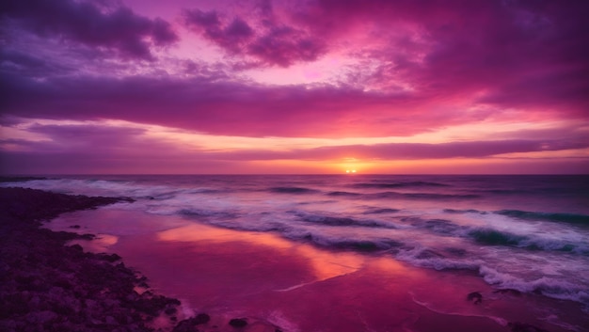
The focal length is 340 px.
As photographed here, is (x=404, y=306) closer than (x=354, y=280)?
Yes

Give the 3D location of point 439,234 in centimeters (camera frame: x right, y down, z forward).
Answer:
(748, 353, 1725)

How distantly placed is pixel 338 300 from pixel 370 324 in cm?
133

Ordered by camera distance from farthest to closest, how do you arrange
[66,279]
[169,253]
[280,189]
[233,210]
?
1. [280,189]
2. [233,210]
3. [169,253]
4. [66,279]

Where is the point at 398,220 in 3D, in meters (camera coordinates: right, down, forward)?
(6.82, 3.58, 22.00)

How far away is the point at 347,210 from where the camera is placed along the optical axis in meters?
28.2

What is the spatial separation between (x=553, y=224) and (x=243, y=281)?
20.4 metres

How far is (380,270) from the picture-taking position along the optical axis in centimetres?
1099

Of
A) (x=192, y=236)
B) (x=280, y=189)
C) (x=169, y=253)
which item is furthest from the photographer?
(x=280, y=189)

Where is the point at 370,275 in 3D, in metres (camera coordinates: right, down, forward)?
(2.37, 3.42, 10.50)

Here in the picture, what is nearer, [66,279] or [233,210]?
[66,279]

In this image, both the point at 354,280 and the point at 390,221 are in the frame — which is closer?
the point at 354,280

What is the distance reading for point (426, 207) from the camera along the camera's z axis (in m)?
29.7

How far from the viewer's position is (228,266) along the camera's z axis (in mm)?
11016

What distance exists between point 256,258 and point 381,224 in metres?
10.4

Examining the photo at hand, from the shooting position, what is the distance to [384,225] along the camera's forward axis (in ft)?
65.5

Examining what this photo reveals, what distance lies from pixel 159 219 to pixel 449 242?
16.9 meters

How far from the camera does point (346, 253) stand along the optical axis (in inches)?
524

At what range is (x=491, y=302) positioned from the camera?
27.5ft

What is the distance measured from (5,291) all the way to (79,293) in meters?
1.41

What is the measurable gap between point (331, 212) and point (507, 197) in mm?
24568

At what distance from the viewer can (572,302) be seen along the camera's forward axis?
27.9ft

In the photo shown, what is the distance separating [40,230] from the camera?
14695 mm
